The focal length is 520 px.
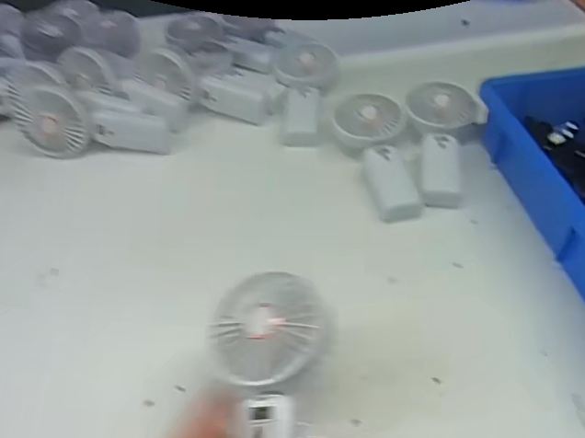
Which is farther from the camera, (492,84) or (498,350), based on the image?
(492,84)

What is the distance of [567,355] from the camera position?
17.16 inches

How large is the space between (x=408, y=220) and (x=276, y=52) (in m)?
0.34

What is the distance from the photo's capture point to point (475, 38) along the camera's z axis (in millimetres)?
877

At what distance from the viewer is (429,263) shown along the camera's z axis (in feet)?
1.70

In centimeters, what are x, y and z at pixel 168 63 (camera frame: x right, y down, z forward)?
(-16.7, -21.0, 69.5)

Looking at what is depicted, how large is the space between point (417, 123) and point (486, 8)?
408mm

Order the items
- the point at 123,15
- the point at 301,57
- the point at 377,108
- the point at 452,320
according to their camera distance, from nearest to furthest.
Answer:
the point at 452,320 < the point at 377,108 < the point at 301,57 < the point at 123,15

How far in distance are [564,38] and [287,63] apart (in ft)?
1.57

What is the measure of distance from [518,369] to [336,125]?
13.49 inches

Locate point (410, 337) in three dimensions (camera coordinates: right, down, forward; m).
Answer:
(0.107, 0.107, 0.466)

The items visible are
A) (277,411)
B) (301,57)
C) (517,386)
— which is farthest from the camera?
(301,57)

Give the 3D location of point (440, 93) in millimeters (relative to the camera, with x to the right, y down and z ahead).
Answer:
(184, -156, 642)

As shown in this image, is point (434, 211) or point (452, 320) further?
point (434, 211)

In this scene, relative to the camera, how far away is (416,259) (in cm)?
52.4

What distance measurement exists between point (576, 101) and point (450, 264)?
28.7 cm

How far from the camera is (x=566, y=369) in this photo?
42.7 cm

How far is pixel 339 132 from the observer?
63.4cm

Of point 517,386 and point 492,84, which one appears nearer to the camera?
point 517,386

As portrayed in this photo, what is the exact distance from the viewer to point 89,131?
662 mm

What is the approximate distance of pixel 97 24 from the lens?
857 millimetres

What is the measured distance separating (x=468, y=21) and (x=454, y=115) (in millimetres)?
345

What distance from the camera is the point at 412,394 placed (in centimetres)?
42.6
